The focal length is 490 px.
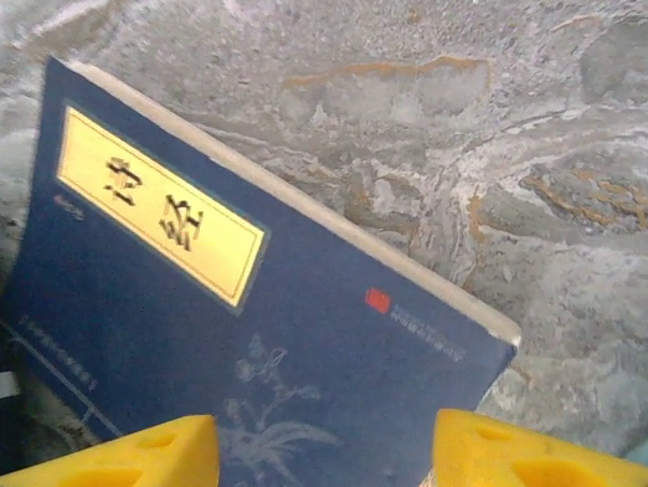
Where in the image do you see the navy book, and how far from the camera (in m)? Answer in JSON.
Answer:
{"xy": [245, 352], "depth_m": 0.162}

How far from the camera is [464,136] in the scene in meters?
0.15

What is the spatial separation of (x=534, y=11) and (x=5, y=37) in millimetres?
227

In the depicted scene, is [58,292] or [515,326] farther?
[58,292]

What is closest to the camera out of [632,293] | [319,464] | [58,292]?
[632,293]

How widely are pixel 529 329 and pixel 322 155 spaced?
0.09m

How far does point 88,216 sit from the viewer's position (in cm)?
18.5

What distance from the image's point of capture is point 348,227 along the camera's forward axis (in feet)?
0.50

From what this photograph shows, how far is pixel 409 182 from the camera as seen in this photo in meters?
0.15

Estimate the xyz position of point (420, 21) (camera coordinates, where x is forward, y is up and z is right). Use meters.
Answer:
(0.151, 0.069, 0.030)

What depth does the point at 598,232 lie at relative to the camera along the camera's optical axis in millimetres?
134

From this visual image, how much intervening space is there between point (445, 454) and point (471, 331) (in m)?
0.04

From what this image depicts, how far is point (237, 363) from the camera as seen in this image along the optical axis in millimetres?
164

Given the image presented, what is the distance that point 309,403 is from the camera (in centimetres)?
15.3

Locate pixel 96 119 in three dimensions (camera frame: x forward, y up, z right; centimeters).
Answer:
(17.3, 4.4, -8.2)

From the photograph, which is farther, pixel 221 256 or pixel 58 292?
pixel 58 292

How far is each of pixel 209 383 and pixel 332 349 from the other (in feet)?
0.17

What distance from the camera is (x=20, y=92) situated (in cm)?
22.1
